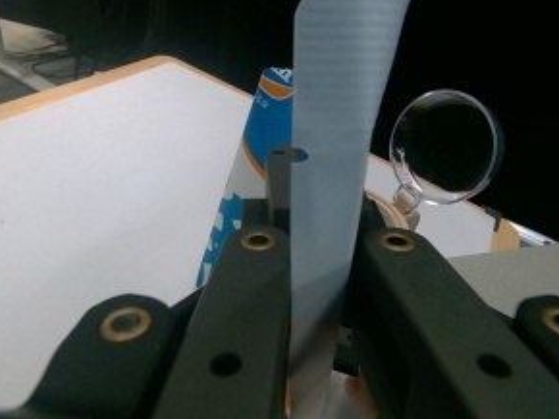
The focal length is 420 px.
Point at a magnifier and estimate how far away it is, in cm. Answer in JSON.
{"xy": [448, 145], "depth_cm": 29.5}
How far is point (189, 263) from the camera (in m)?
0.350
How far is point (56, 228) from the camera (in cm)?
34.7
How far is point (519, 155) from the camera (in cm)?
119.5
